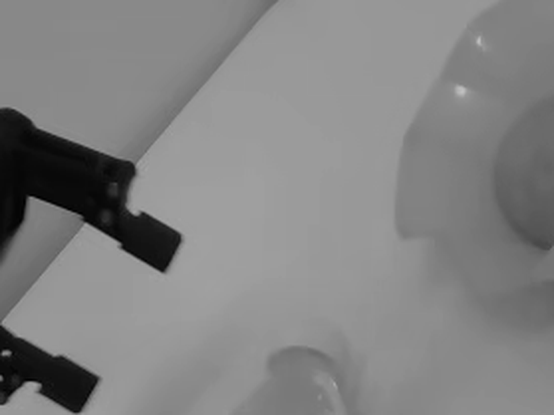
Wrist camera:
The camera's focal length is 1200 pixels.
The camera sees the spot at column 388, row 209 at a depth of 59.8 centimeters.
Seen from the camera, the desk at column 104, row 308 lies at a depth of 74.7 centimeters.
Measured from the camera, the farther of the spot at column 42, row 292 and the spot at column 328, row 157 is the spot at column 42, row 292.
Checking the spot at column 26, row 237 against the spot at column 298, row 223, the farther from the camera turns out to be the spot at column 26, row 237.
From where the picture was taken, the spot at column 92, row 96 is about 89.1 centimeters away.
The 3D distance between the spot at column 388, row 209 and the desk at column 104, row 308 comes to 23.0 centimeters.
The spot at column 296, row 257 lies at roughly 62.7 centimeters from the camera.
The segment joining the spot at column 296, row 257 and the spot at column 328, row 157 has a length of 7.9 centimeters.
